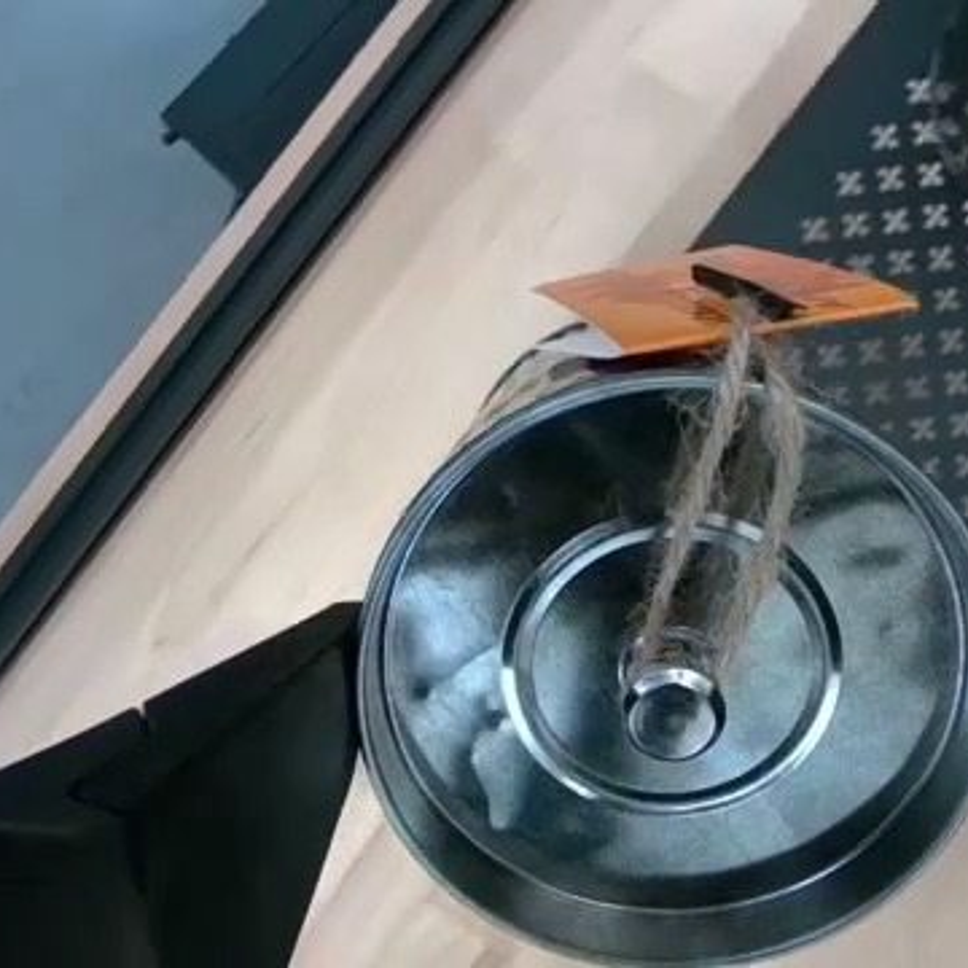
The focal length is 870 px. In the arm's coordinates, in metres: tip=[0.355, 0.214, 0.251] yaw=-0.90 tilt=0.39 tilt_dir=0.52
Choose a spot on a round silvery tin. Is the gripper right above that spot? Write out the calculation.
Round silvery tin: pixel (678, 670)
Going straight down, the gripper lands at: (666, 644)
Offset right in the picture ≈ -0.001 m
Offset up in the picture ≈ -0.001 m
Picture right, in the arm's axes = (cos(yaw), sin(yaw)) = (cos(-0.90), sin(-0.90)) = (0.622, -0.783)
Picture up, in the arm's axes = (-sin(yaw), cos(yaw)) = (0.783, 0.622)
Move = offset right × picture right + offset up × picture up = -0.001 × (0.622, -0.783) + (-0.001) × (0.783, 0.622) = (-0.001, 0.000) m
Goal = tip + move = (0.355, 0.214) + (-0.001, 0.000) = (0.354, 0.214) m
Length of the move = √((-0.001)² + 0.000²) = 0.001 m
Lined up (within 0.02 m)? 0.001 < 0.02, so yes
